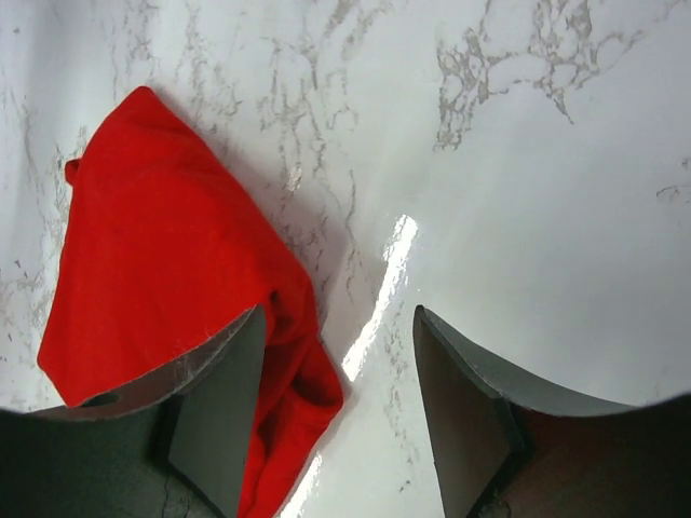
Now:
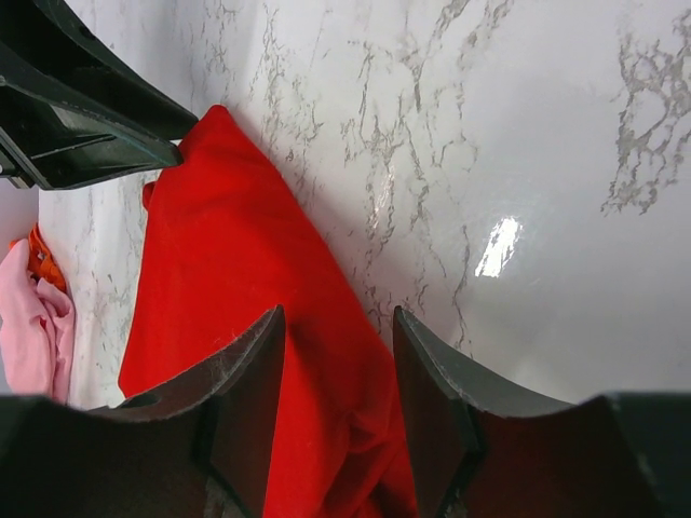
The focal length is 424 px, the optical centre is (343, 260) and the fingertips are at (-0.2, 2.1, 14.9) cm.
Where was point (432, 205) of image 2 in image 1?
[328, 158]
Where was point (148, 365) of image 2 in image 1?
[72, 337]
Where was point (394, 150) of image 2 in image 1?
[299, 119]
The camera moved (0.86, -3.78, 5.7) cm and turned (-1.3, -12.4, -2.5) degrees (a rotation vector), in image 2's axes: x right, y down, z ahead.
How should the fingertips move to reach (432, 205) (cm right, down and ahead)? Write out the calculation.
Same point in image 1: (328, 158)
Lens distortion: small
With the camera's turn undone = (328, 158) rotated by (1.3, 12.4, 2.5) degrees = (426, 147)
Disparity in y = 147 − 205 = -58 px
Pixels from centre = 147 − 260 = -113 px
Depth = (focal length × move down − pixels from centre × move ahead) ÷ disparity = (424 × (-3.78) − (-113) × 5.7) ÷ (-58) = (-1602.72 − (-644.1)) ÷ (-58) = -958.62 ÷ (-58) = 16.5 cm
Right of the camera = (x − centre x) × depth ÷ focal length = (432 − 343) × 16.5 ÷ 424 = 3.5 cm
Down from the camera = (y − centre y) × depth ÷ focal length = (205 − 260) × 16.5 ÷ 424 = -2.1 cm
From the fingertips = (right, down, depth) − fingertips = (3.5, -2.1, 16.5) − (-0.2, 2.1, 14.9) = (3.7, -4.2, 1.6) cm
Would closing now pinch that exact spot? no
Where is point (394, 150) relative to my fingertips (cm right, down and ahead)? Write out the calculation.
Same point in image 1: (299, 119)
Lens distortion: small
With the camera's turn undone = (299, 119) rotated by (1.3, 12.4, 2.5) degrees = (398, 108)
Disparity in y = 108 − 150 = -42 px
Pixels from centre = 108 − 260 = -152 px
Depth = (focal length × move down − pixels from centre × move ahead) ÷ disparity = (424 × (-3.78) − (-152) × 5.7) ÷ (-42) = (-1602.72 − (-866.4)) ÷ (-42) = -736.32 ÷ (-42) = 17.5 cm
Right of the camera = (x − centre x) × depth ÷ focal length = (394 − 343) × 17.5 ÷ 424 = 2.1 cm
Down from the camera = (y − centre y) × depth ÷ focal length = (150 − 260) × 17.5 ÷ 424 = -4.5 cm
From the fingertips = (right, down, depth) − fingertips = (2.1, -4.5, 17.5) − (-0.2, 2.1, 14.9) = (2.3, -6.6, 2.6) cm
Would closing now pinch that exact spot? no
